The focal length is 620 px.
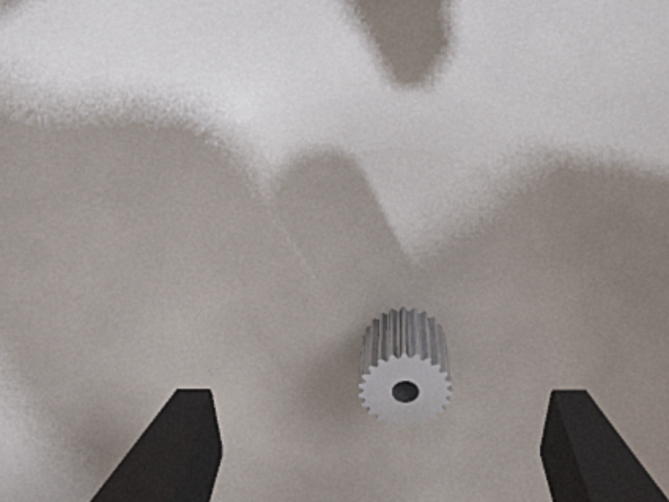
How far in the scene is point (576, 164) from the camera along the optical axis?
0.390ft

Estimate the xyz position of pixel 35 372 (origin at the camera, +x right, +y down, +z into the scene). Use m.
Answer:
(-0.058, 0.024, 0.128)

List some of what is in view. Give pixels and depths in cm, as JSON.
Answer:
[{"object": "bowl", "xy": [369, 166], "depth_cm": 12.6}, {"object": "gear", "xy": [405, 358], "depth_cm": 12.4}]

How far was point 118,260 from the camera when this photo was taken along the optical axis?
0.130 metres

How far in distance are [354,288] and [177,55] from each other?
0.061 m

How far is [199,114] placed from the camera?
0.116 m

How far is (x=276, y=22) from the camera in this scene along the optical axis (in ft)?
0.337

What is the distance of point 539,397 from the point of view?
147 mm

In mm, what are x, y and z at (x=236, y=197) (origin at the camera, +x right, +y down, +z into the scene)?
(-20, -11, 131)

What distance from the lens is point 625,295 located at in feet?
0.424

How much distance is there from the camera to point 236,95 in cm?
11.5

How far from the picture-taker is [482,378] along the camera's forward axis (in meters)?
0.147
